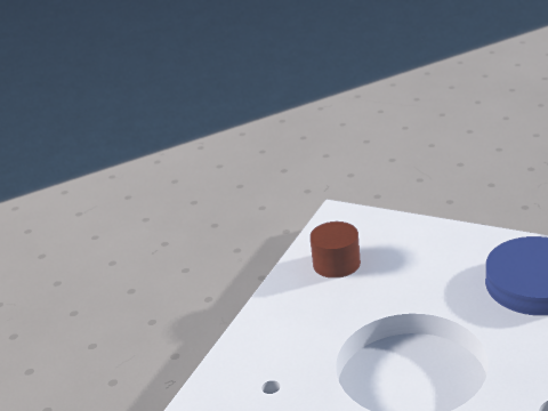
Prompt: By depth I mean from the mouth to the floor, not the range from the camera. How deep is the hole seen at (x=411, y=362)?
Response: Around 1.0 cm

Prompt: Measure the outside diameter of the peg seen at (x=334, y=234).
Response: Around 2.0 cm

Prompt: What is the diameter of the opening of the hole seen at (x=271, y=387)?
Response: Around 0.7 cm

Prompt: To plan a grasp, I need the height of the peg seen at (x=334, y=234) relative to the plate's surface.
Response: Around 1.5 cm

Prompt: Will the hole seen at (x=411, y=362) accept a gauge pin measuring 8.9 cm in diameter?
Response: No

